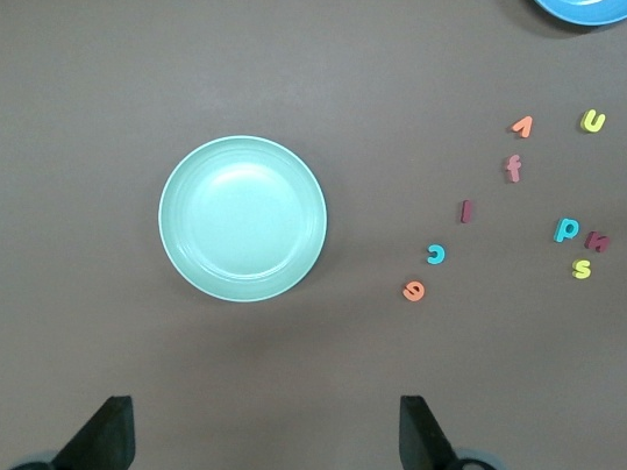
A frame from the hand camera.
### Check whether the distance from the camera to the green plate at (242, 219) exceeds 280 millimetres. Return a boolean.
True

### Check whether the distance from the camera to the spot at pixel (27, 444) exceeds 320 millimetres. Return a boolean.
True

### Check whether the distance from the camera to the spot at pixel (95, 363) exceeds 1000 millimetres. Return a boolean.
False

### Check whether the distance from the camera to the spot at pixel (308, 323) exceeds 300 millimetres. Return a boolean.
True

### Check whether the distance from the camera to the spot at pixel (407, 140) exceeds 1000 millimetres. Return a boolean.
False

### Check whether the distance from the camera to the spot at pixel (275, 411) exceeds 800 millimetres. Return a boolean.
False

